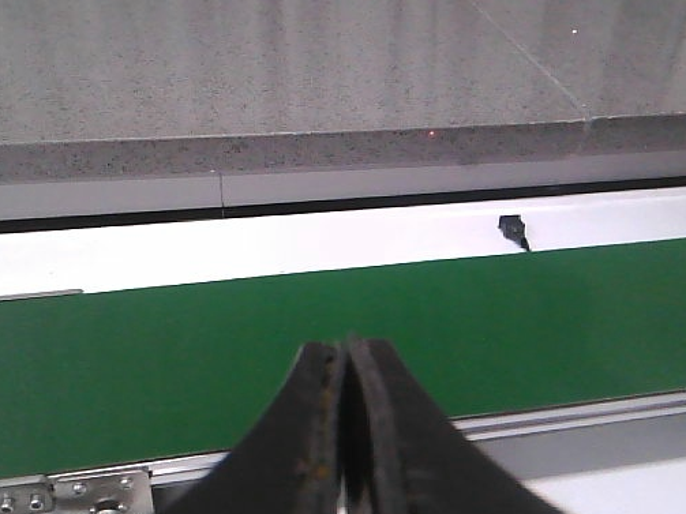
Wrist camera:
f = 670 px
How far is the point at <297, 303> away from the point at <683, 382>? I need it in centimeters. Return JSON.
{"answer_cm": 25.7}
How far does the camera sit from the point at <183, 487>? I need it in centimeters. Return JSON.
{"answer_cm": 38.7}
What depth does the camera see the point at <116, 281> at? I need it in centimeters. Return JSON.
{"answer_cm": 59.7}
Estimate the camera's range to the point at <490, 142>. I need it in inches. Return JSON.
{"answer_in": 26.3}
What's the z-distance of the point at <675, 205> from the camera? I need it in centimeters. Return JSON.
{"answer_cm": 72.6}
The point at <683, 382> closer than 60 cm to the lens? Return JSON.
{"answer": true}
